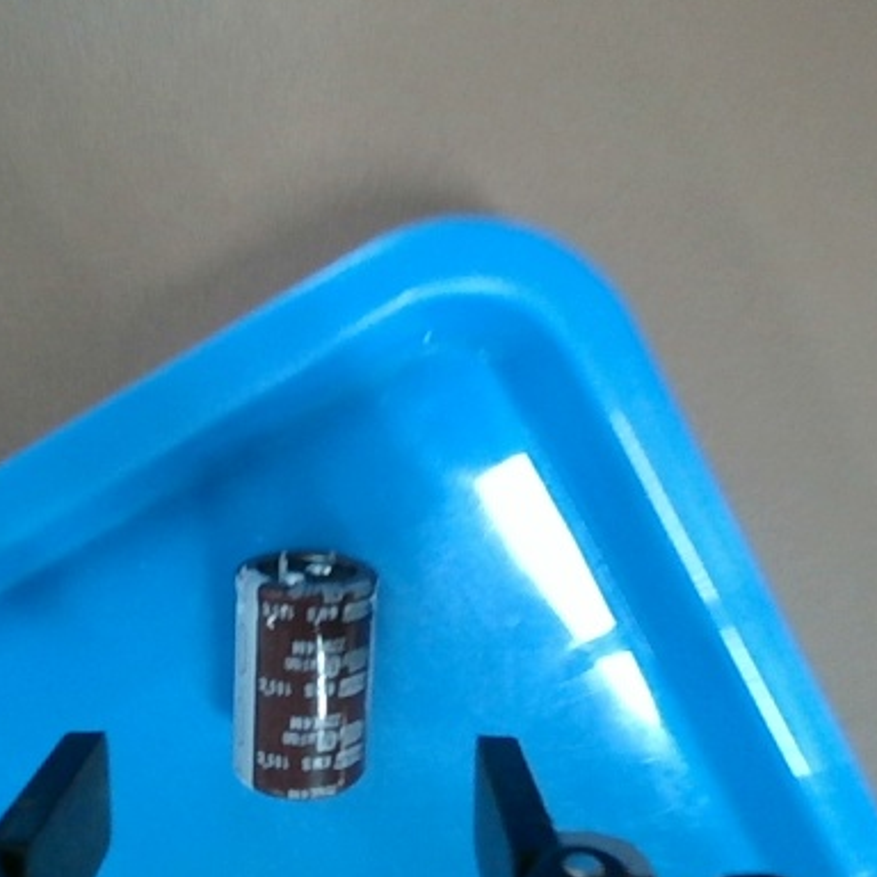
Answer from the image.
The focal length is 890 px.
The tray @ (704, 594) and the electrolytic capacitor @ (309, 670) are 8.1 centimetres apart.
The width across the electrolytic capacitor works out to 2.8 centimetres.
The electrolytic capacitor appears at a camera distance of 18.0 centimetres.
